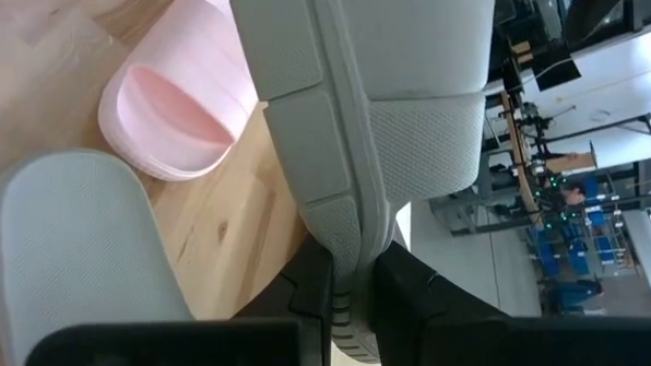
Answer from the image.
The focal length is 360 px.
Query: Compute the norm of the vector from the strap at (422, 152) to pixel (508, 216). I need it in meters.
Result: 3.61 metres
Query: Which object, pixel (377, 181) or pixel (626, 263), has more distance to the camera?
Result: pixel (626, 263)
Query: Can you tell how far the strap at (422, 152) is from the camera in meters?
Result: 0.08 metres
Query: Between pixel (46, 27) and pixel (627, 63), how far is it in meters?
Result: 5.39 metres
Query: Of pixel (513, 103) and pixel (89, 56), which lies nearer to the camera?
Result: pixel (89, 56)
